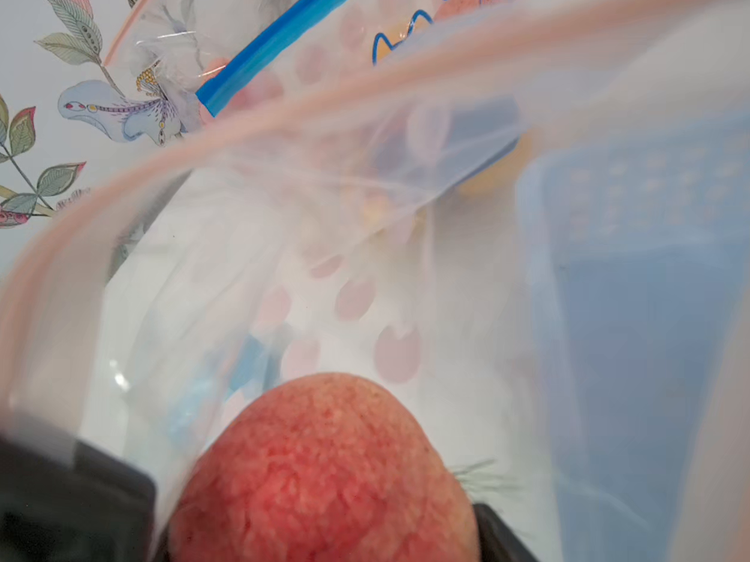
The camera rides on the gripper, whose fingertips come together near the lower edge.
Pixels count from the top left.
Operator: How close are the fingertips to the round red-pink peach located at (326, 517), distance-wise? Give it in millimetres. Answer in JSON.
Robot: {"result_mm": 30}
